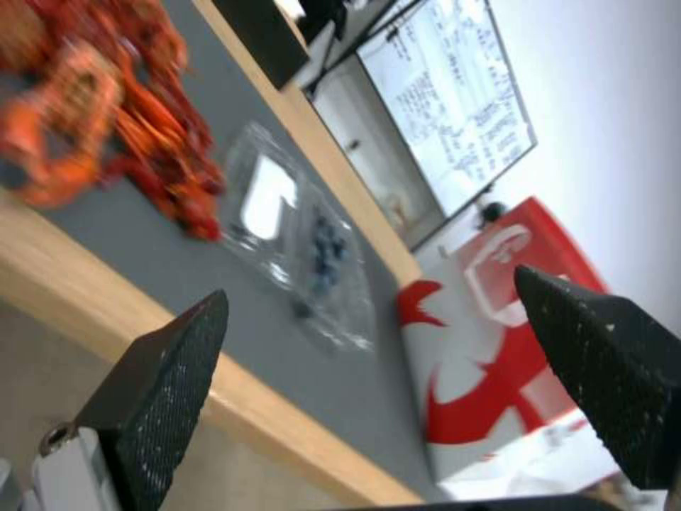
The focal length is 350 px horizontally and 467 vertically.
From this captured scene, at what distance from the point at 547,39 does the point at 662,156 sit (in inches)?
59.94

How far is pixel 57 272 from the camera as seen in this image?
0.602 ft

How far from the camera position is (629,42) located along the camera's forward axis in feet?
8.69

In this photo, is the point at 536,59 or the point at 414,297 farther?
the point at 536,59

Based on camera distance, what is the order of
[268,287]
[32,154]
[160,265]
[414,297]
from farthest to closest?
[414,297] → [268,287] → [160,265] → [32,154]

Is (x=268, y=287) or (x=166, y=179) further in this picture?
(x=268, y=287)

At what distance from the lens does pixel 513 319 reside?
455 millimetres

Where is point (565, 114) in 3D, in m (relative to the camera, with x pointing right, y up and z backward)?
(1.918, 0.913, -2.901)

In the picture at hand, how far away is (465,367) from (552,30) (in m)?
2.91

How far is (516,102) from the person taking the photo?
2.83 metres

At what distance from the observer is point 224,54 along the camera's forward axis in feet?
1.66

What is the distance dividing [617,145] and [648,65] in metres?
0.51

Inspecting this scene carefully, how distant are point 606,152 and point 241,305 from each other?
3.79m

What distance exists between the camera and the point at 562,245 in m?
0.48

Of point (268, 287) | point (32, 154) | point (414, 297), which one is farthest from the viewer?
point (414, 297)

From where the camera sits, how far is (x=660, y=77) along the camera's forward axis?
9.102 ft

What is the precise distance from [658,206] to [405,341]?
408.3 cm

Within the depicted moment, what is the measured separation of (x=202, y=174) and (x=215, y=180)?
0.01m

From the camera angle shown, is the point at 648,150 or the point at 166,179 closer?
the point at 166,179

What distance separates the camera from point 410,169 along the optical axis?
134.68 inches

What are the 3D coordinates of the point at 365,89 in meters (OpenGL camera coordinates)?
(0.219, 1.093, -2.972)

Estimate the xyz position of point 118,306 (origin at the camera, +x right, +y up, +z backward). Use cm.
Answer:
(-13.3, -2.2, -20.4)

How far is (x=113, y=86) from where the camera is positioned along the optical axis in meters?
0.24
